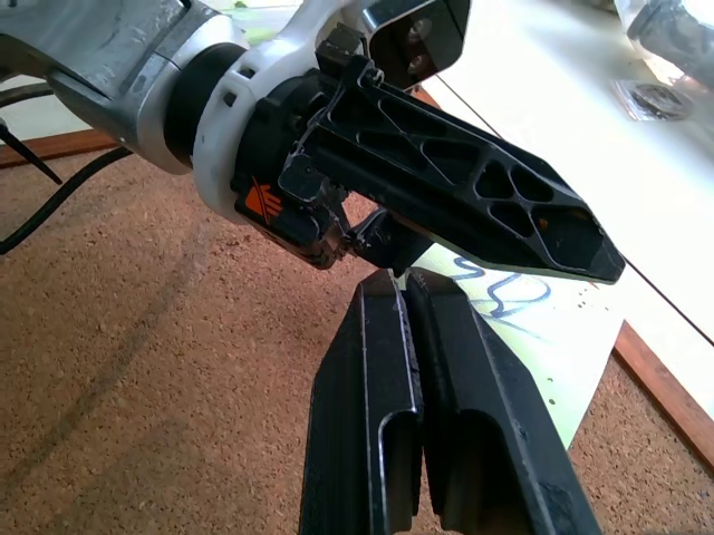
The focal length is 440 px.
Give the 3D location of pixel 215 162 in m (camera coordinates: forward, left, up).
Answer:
(0.128, 0.039, 0.031)

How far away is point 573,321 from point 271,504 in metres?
0.165

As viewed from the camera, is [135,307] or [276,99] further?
[135,307]

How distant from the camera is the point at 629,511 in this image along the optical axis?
6.86 inches

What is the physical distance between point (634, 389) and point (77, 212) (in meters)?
0.298

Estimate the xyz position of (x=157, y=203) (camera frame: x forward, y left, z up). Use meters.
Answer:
(0.244, 0.108, 0.036)

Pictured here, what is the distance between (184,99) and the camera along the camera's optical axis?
0.429ft

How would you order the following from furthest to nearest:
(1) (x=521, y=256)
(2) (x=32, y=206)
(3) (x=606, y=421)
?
(2) (x=32, y=206) > (3) (x=606, y=421) > (1) (x=521, y=256)

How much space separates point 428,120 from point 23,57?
12.3 cm

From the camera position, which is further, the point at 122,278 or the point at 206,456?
the point at 122,278

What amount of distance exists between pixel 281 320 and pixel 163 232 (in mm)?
83

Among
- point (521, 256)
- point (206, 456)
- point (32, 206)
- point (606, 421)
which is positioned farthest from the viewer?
point (32, 206)

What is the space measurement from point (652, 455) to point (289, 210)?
0.189 m

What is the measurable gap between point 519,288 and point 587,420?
6.8 cm

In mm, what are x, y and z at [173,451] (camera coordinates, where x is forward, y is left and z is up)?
(171, 70, -73)

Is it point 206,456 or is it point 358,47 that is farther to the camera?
point 206,456

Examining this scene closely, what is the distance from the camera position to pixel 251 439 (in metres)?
0.176

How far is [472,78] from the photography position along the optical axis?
0.365 m

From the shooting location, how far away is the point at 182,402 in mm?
182

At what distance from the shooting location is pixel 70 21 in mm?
124

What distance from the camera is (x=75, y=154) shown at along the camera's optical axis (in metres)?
0.259

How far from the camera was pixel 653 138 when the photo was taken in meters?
0.351

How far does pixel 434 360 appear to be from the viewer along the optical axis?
0.066 metres
